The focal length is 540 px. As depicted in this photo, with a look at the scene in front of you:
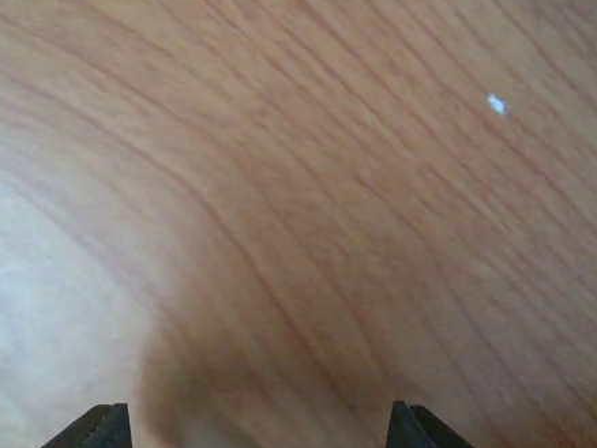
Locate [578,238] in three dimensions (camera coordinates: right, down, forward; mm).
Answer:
(52, 3, 103)

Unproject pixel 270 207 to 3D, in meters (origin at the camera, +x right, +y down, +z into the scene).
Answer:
(-0.005, -0.003, 0.100)

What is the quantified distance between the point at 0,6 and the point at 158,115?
0.034 metres

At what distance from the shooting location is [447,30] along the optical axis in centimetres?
9.7

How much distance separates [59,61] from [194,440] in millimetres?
77

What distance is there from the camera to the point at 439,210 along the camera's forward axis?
101 millimetres

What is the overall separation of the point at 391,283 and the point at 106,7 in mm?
72

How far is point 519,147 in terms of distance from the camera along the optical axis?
0.100 m

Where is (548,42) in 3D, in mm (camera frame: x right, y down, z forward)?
(44, -32, 98)

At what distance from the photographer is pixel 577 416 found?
0.108 meters

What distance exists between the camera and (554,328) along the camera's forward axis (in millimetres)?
105

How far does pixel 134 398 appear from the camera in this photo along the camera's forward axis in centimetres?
10.3

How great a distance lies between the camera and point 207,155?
9.8 centimetres

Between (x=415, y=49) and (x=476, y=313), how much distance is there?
5.0 cm

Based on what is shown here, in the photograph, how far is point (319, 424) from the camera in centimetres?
10.6

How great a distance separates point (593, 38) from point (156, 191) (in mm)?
82

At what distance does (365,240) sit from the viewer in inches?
3.99

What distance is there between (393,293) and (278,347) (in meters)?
0.024
